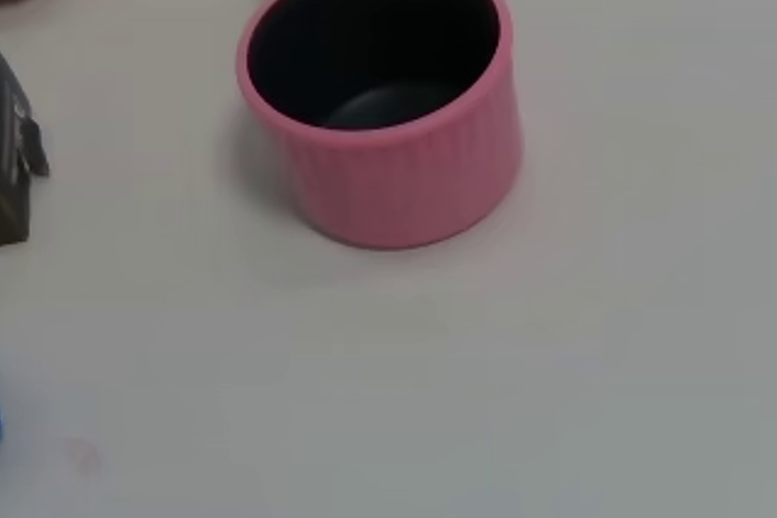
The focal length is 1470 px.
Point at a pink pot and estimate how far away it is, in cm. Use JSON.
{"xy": [379, 96], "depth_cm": 48.7}
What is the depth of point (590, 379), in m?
0.416
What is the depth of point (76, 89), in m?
0.512
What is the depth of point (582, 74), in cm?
50.4
